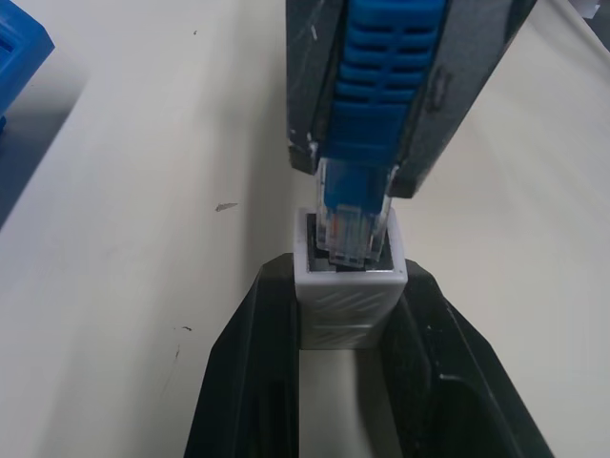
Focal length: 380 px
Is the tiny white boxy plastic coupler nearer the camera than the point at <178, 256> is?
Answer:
yep
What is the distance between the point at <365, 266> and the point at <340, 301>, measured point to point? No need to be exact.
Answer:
9 mm
